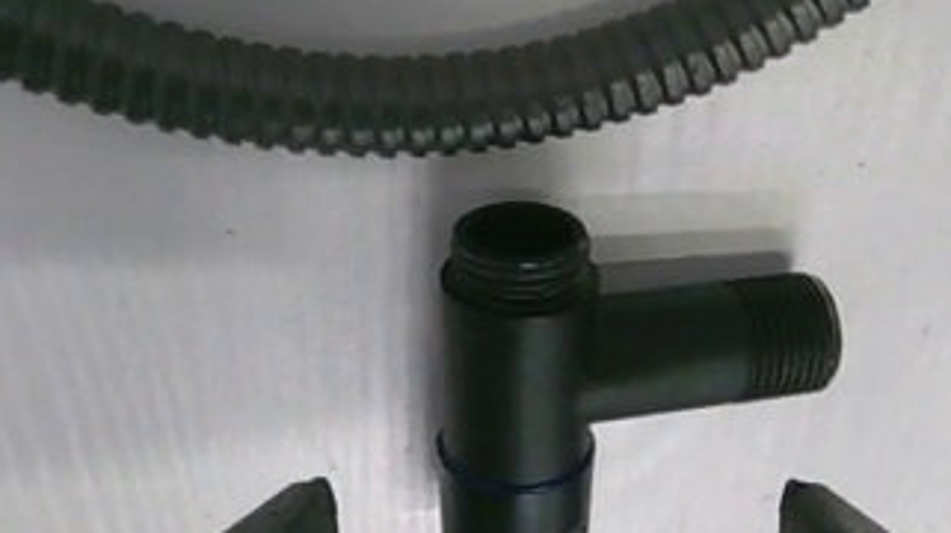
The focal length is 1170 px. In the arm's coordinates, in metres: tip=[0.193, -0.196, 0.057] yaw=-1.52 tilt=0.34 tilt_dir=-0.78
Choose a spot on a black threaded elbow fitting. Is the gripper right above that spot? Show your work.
Black threaded elbow fitting: at (546, 359)
Spot straight below the gripper: (531, 428)
Error right in the image ≈ 0.002 m
Error up in the image ≈ 0.011 m
Image right, in the arm's axes = (cos(yaw), sin(yaw)) = (cos(-1.52), sin(-1.52)) = (0.051, -0.999)
Image up, in the arm's axes = (-sin(yaw), cos(yaw)) = (0.999, 0.051)
Move = error right × image right + error up × image up = 0.002 × (0.051, -0.999) + 0.011 × (0.999, 0.051) = (0.011, -0.001) m
Target = tip + move = (0.193, -0.196) + (0.011, -0.001) = (0.204, -0.197) m
Distance to move = √(0.011² + (-0.001)²) = 0.011 m
Lined up (within 0.02 m)? 0.011 < 0.02, so yes
